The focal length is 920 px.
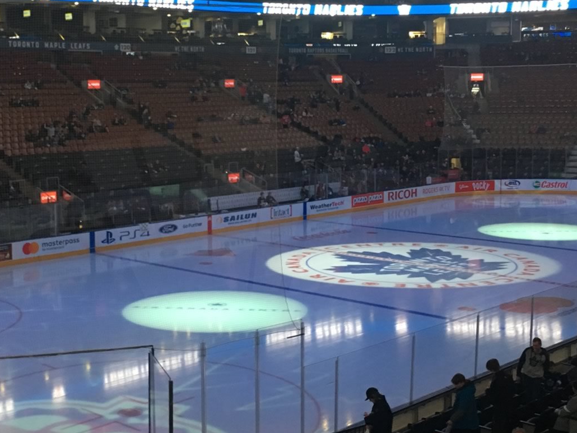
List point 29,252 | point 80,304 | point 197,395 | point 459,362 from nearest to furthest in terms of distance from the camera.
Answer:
1. point 197,395
2. point 459,362
3. point 80,304
4. point 29,252

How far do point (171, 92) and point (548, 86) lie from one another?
2338cm

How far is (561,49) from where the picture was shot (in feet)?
163

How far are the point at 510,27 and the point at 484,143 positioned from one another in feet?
42.0

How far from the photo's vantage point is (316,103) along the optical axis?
40348mm

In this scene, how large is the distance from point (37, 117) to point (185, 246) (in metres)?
6.23

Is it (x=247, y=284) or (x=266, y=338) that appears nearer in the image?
(x=266, y=338)

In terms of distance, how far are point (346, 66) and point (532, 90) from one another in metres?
9.32

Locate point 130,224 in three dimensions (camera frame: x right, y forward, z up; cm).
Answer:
(-485, 2785, -25)

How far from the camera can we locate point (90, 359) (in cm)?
1269

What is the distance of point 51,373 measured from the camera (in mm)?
11862

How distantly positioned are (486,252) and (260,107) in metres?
7.62

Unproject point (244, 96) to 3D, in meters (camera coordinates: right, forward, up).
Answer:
(-1.28, 26.53, 3.49)

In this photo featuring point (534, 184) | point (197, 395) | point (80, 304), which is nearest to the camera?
point (197, 395)

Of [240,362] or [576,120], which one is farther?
[576,120]

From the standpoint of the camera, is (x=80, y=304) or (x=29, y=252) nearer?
(x=80, y=304)

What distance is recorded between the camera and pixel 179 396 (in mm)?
9962

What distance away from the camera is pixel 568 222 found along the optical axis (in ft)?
105

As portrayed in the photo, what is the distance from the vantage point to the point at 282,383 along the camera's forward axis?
11.5 metres

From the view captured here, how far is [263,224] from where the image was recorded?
32.5 metres

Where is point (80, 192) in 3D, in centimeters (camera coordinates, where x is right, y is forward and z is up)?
(-612, 2664, 70)

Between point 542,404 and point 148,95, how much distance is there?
71.3ft

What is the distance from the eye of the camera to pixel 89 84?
30.6 meters
